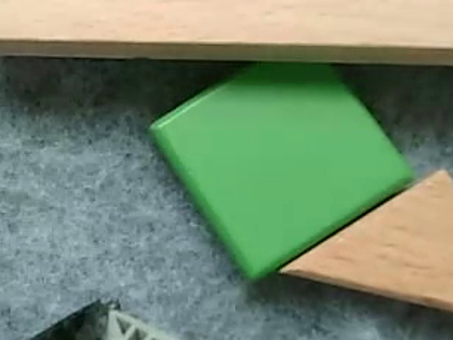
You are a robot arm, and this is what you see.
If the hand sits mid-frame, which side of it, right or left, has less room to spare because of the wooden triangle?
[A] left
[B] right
B
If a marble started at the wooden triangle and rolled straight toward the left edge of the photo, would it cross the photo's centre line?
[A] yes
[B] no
A
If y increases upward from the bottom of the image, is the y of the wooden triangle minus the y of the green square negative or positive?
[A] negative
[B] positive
A
